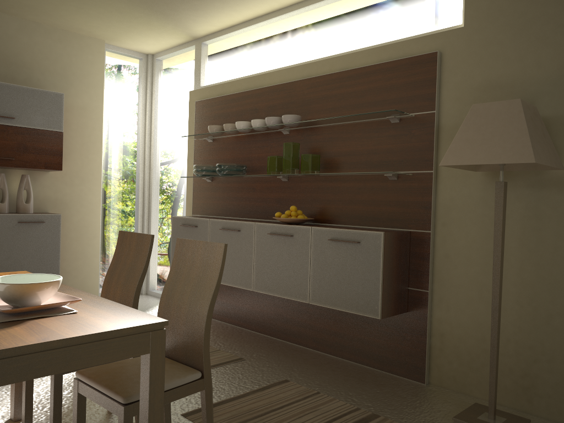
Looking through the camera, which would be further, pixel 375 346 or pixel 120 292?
pixel 375 346

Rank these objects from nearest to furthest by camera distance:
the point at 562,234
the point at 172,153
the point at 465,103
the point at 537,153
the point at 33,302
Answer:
1. the point at 33,302
2. the point at 537,153
3. the point at 562,234
4. the point at 465,103
5. the point at 172,153

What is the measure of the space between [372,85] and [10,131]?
133 inches

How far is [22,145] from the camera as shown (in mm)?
4688

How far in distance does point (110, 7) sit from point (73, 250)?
8.49ft

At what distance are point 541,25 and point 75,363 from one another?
2.99 meters

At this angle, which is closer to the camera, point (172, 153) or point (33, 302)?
point (33, 302)

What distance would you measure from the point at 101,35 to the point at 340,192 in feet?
11.3

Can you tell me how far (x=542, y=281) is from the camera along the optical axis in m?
2.85

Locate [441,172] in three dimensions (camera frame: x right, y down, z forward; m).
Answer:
(1.08, -0.27, 3.29)

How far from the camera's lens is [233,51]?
5.02 m

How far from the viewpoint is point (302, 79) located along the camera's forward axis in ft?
13.6

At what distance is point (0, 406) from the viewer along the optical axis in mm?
2772

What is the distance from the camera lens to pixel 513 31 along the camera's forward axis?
117 inches

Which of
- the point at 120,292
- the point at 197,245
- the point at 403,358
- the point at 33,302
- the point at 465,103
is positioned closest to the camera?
the point at 33,302

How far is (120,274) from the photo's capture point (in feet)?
8.69

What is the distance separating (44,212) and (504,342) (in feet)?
14.7

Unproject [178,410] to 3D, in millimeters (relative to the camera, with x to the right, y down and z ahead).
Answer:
(-594, 1137, 2796)

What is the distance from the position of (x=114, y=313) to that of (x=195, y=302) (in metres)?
0.47

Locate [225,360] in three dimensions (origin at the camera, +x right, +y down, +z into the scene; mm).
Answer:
(-426, 1123, 3682)

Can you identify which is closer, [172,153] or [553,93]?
[553,93]

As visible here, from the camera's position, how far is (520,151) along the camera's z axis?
2.43 m

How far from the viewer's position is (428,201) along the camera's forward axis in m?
3.32
